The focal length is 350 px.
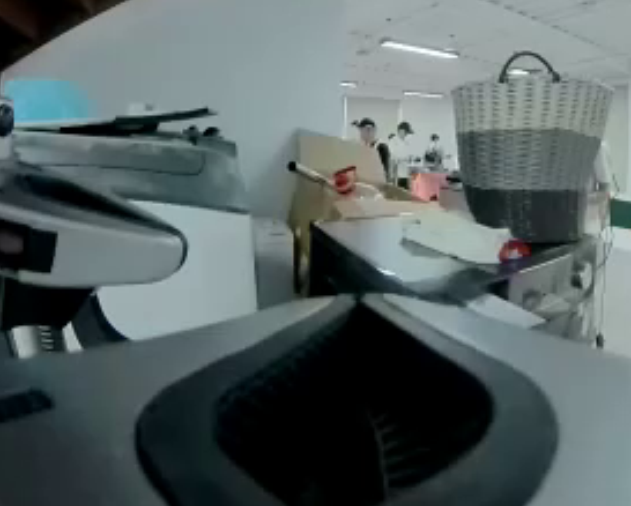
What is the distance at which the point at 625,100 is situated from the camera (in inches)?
145.19

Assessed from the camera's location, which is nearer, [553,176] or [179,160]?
[179,160]

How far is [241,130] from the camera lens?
173.8cm

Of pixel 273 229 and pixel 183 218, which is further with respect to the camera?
pixel 273 229

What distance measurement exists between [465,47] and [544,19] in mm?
1272

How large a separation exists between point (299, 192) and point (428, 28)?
3364 mm

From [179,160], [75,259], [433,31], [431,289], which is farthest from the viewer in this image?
[433,31]

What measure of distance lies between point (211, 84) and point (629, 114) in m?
5.717

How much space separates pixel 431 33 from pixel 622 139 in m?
3.483

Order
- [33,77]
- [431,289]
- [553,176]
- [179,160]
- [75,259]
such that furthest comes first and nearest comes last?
[33,77]
[553,176]
[431,289]
[179,160]
[75,259]

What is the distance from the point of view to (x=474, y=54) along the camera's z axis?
3964 millimetres

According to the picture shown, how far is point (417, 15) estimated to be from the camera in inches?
122.49

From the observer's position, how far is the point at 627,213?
3474 millimetres

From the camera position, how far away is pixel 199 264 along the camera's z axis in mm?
518

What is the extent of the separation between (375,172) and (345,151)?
226 mm

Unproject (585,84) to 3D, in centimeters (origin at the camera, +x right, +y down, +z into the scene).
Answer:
(63.3, -34.6, 59.3)

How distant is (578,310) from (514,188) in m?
0.350

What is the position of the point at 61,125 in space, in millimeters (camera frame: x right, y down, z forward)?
(-401, -165, 457)

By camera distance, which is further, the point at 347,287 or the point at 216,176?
the point at 347,287

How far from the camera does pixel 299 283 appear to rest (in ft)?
5.076

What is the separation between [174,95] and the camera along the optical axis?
1.534 m

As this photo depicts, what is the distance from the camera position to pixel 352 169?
4.805 ft

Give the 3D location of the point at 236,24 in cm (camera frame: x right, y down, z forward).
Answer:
(-44.1, -113.4, 149.5)
